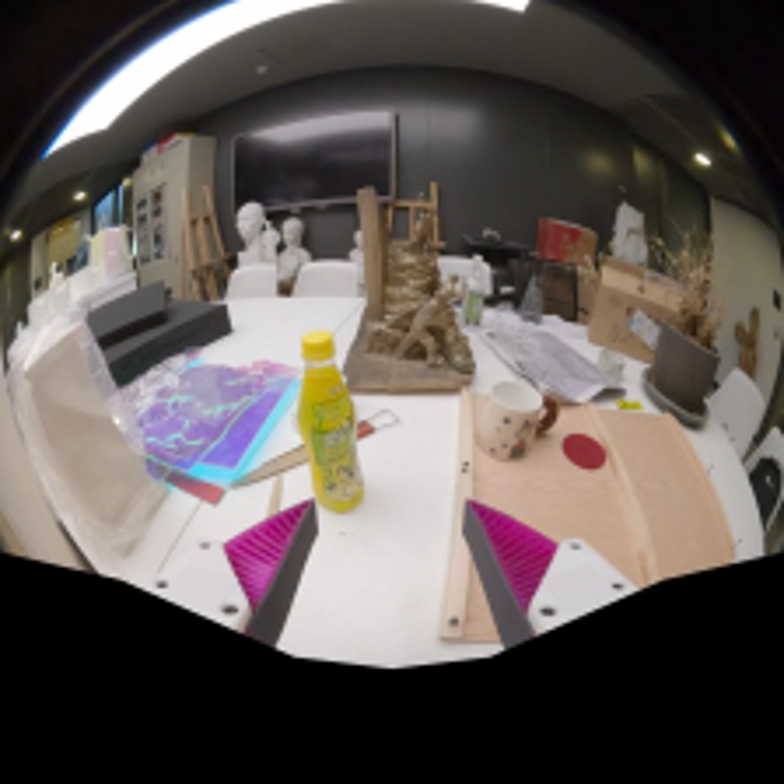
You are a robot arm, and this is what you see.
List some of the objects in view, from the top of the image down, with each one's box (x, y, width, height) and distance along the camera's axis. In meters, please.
- black television: [234, 112, 162, 102]; 1.911 m
- wooden board: [357, 189, 31, 133]; 0.574 m
- white plaster bust: [238, 203, 42, 59]; 2.144 m
- cardboard box: [536, 217, 62, 49]; 1.721 m
- white plaster bust: [276, 217, 36, 67]; 2.211 m
- cardboard box: [588, 259, 94, 105]; 0.724 m
- cardboard box: [539, 262, 39, 60]; 1.768 m
- black box: [105, 301, 126, 84]; 0.746 m
- wooden board: [343, 312, 129, 80]; 0.609 m
- yellow bottle: [298, 332, 66, 179]; 0.288 m
- purple blue printed sheet: [133, 360, 165, 123]; 0.450 m
- white mug: [476, 382, 84, 80]; 0.399 m
- red round coaster: [564, 434, 42, 35]; 0.443 m

